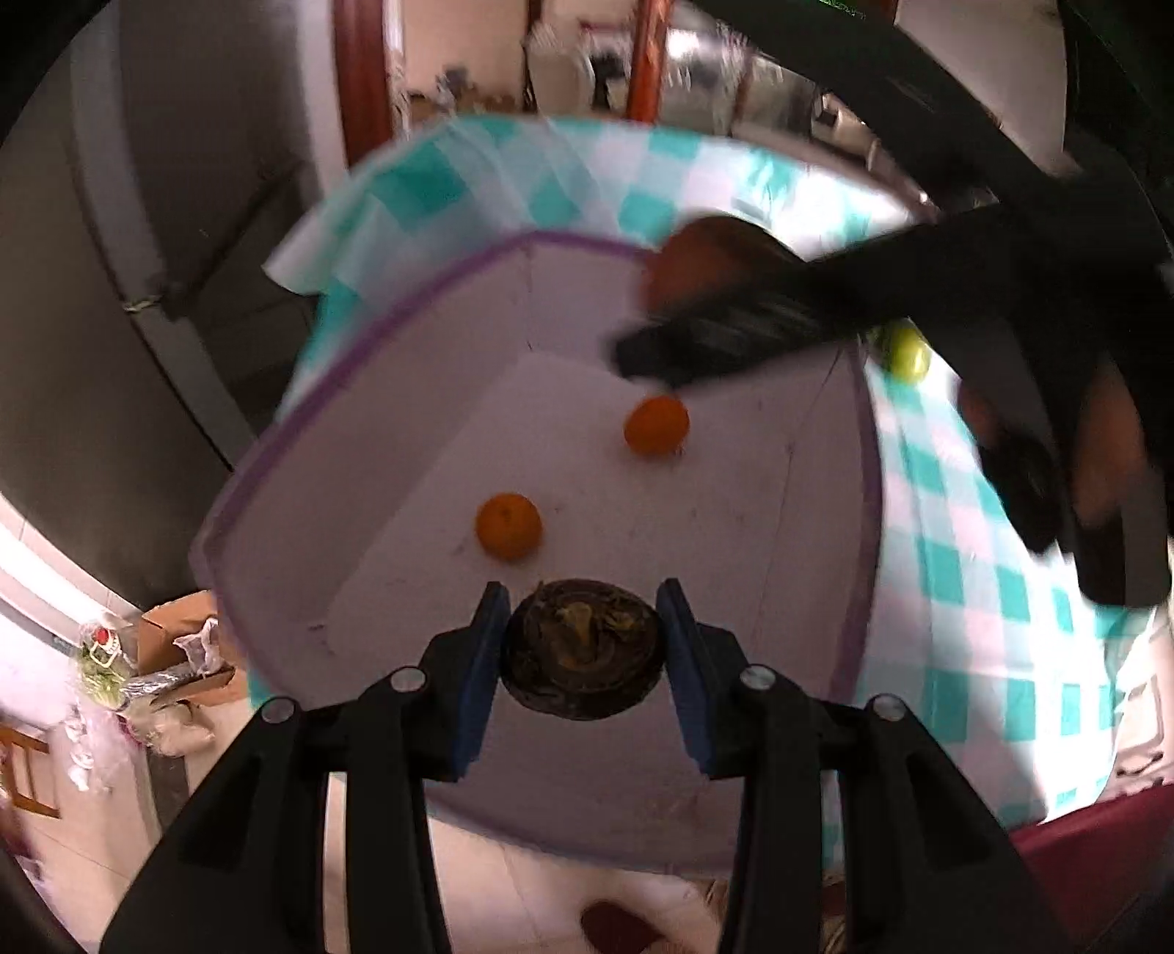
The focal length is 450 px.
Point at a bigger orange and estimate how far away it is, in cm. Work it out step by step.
Position in the image: (507, 518)
Edge pixels: (508, 493), (508, 561)
Span in the image = 561 - 493 = 68 px
True span ~ 3.8 cm
Distance from the camera = focal length * true span / span in the image = 450 * 3.8 / 68 = 25.1 cm
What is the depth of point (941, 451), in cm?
36.3
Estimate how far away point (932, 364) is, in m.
0.434
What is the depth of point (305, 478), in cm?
19.4
